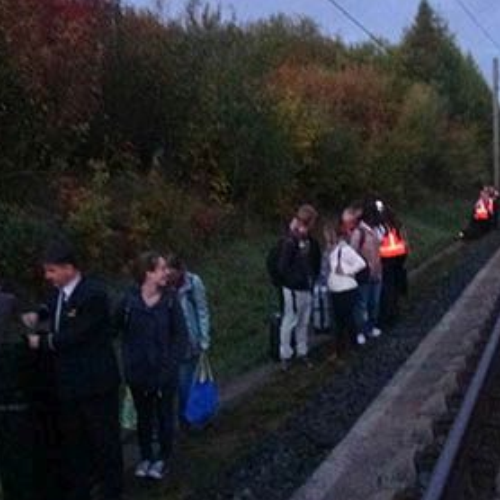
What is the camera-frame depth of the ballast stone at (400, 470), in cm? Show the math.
Edges: (402, 449), (402, 487)
Physical size parallel to the image plane: about 23.9 cm
Apparent size = 487 - 449 = 38 px
Focal length: about 1330 px
Depth = focal length * physical size / apparent size = 1330 * 23.9 / 38 = 836.5 cm
